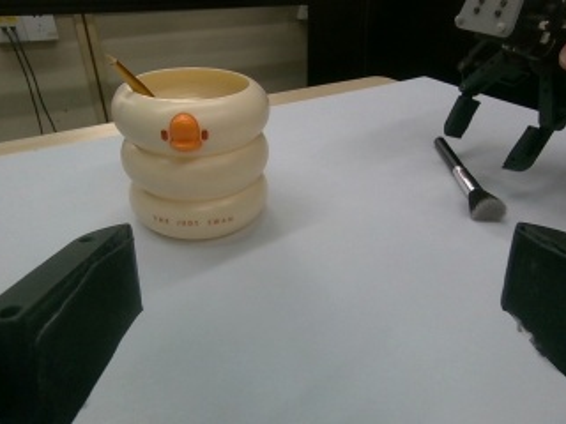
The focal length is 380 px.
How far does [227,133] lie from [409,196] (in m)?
0.179

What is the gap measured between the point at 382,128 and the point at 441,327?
30.1 centimetres

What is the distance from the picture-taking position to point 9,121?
1.231m

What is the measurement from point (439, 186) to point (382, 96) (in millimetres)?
262

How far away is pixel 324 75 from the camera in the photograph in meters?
1.510

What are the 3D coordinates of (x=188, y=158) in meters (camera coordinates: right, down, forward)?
(-0.058, -0.033, 0.233)

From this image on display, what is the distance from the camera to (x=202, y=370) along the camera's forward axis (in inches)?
7.41

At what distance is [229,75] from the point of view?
280mm

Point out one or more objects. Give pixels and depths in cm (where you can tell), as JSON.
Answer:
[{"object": "cream ring-shaped holder", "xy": [191, 151]}, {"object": "thin stick", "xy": [128, 76], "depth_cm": 22.4}]

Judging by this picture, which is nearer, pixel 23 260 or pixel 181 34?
pixel 23 260

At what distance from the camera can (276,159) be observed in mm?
381

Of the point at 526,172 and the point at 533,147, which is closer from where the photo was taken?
the point at 533,147

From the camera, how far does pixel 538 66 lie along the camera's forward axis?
29.9 cm

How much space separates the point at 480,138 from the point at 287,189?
26.2 centimetres

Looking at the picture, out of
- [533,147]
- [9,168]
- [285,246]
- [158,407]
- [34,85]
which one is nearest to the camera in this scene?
[158,407]

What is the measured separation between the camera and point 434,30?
122.4cm

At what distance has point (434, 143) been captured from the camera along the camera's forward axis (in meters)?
0.424

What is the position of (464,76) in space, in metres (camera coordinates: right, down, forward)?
(0.176, -0.132, 0.372)
